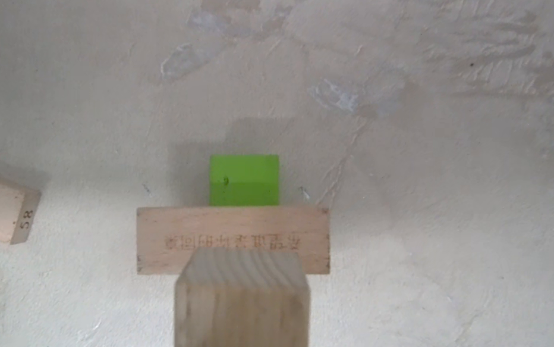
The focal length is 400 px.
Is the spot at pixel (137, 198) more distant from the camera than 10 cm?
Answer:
Yes
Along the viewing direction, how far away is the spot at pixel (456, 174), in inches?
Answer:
8.1 in
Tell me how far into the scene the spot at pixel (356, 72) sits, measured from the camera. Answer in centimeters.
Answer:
20.5 cm
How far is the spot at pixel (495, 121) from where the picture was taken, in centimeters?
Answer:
20.8 cm
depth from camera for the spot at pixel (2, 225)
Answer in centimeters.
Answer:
17.7 cm
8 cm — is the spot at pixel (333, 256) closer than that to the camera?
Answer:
No
